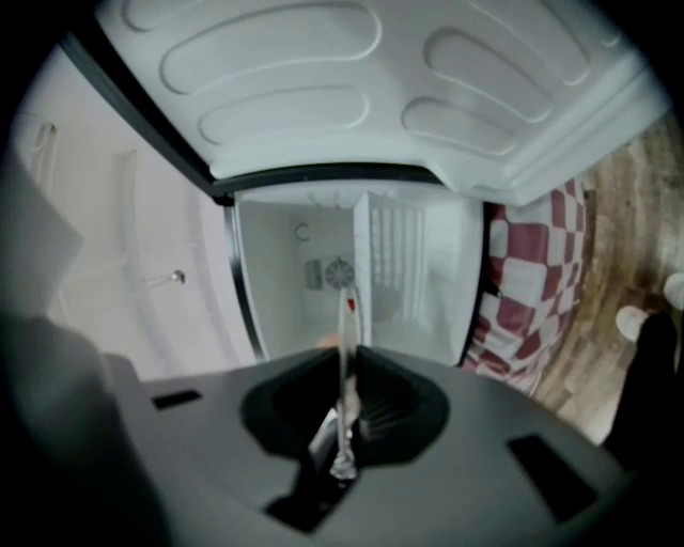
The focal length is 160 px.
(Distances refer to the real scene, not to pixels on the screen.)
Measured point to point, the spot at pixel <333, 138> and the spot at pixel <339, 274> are 34.6cm apart.
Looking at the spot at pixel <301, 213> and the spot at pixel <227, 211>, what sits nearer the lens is the spot at pixel <227, 211>.
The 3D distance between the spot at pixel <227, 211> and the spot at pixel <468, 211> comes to 42.1cm.
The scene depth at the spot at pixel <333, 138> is 12.3cm.
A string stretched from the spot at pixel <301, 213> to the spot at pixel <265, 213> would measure 12.5cm.
